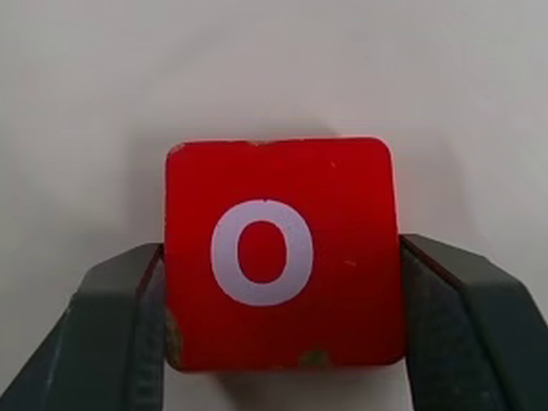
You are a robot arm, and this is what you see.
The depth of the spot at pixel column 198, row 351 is 9.6 cm.
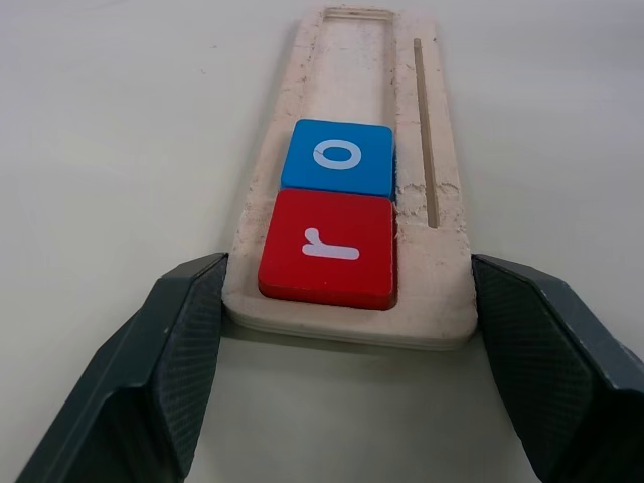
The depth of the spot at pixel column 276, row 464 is 8.0 cm.
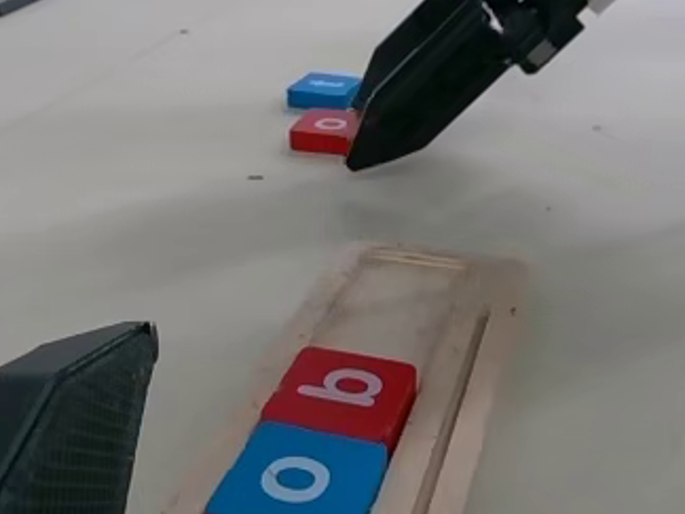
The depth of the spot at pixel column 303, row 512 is 17.8 cm.
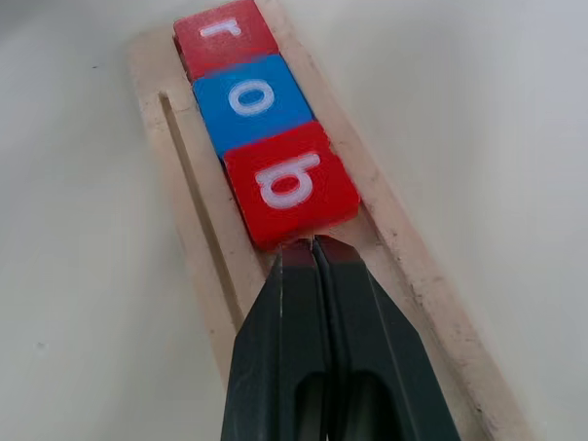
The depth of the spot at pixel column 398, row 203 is 10.8 cm.
